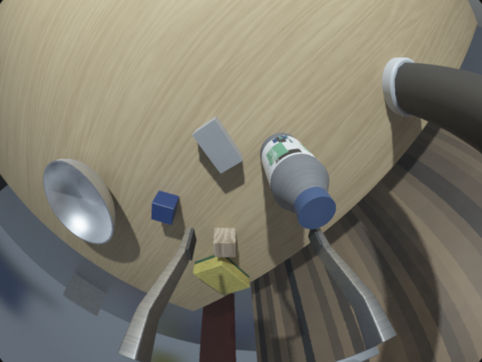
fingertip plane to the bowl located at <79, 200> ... 96 mm.
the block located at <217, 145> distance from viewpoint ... 198 mm.
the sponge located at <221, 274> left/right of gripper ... Left.
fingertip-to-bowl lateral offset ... 302 mm to the left.
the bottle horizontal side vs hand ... Right.
